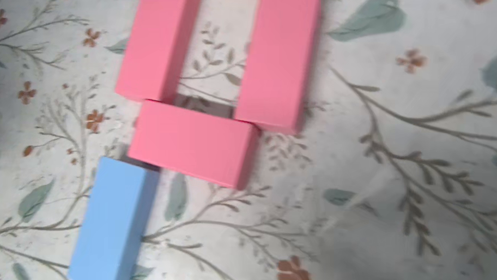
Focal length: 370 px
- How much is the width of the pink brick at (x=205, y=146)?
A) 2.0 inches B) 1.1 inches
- B) 1.1 inches
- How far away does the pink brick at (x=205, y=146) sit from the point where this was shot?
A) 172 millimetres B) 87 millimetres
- A) 172 millimetres
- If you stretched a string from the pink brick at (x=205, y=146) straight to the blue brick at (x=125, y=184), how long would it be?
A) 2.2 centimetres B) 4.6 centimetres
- B) 4.6 centimetres
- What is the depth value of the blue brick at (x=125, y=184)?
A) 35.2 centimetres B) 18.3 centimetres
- B) 18.3 centimetres
